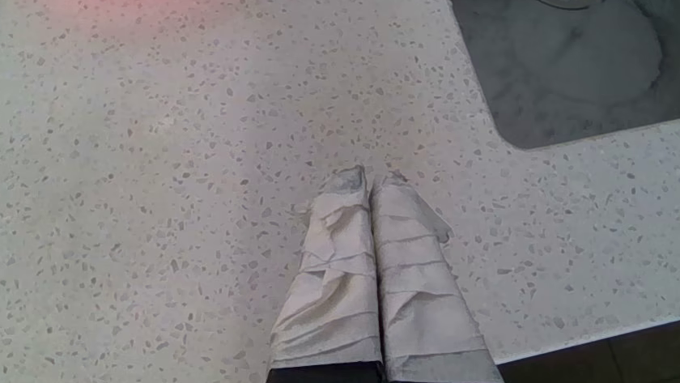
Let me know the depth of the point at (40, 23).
30.2 cm

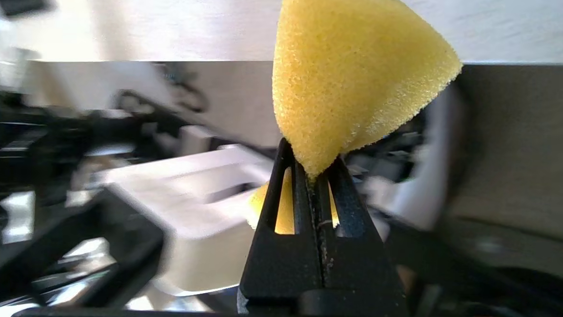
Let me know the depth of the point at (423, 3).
24.9 cm

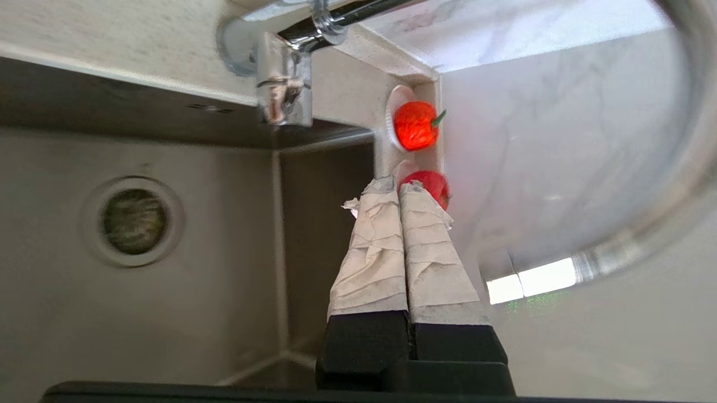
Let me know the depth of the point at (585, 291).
51.0 cm

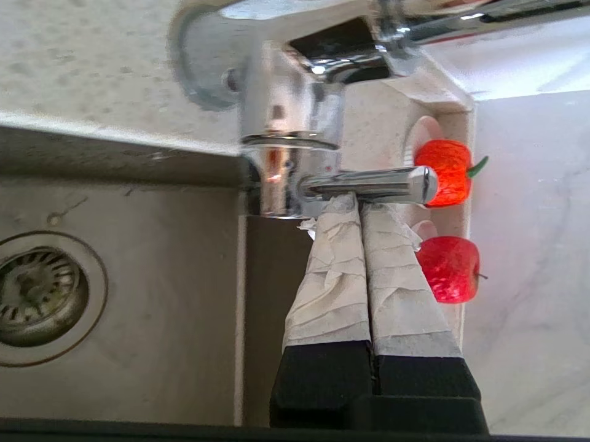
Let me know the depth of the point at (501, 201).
46.5 cm

